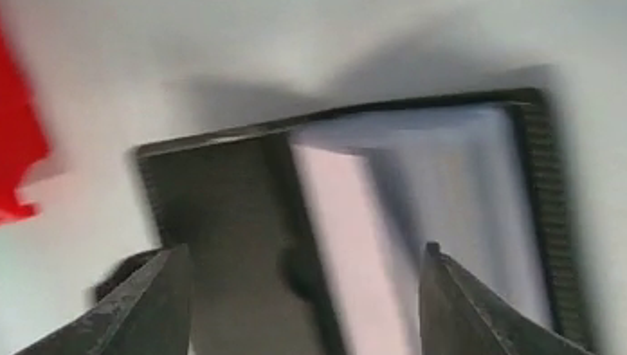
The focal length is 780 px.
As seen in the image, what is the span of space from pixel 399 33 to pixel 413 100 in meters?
0.020

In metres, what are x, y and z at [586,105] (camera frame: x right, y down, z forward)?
(0.067, -0.018, 0.190)

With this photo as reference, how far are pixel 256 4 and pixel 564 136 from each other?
11.1cm

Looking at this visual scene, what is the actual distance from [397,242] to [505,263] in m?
0.031

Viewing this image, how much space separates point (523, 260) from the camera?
0.215m

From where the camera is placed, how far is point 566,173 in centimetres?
19.9

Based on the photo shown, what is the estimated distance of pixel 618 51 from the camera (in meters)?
0.180

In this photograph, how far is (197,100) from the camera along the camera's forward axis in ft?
0.965

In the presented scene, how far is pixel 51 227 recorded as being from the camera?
42.1 cm

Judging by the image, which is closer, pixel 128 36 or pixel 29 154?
pixel 128 36

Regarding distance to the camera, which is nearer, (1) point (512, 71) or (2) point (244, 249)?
(1) point (512, 71)

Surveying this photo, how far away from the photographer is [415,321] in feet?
0.735

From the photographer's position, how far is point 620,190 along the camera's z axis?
0.191 meters

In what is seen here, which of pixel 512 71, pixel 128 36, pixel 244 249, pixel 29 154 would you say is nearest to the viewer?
pixel 512 71

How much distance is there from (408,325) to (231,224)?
3.20 inches

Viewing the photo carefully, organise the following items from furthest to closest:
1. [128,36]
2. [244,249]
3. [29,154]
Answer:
[29,154], [128,36], [244,249]

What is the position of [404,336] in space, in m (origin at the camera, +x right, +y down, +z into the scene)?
(0.026, 0.046, 0.226)

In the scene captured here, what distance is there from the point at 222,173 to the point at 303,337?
0.211 ft

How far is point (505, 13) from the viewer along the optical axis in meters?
0.196

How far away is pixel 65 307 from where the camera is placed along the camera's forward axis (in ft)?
1.460

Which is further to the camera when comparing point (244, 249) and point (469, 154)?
point (244, 249)

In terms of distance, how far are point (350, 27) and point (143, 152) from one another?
0.357 feet

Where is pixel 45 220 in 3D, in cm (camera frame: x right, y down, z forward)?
(-14.6, 2.4, 42.3)
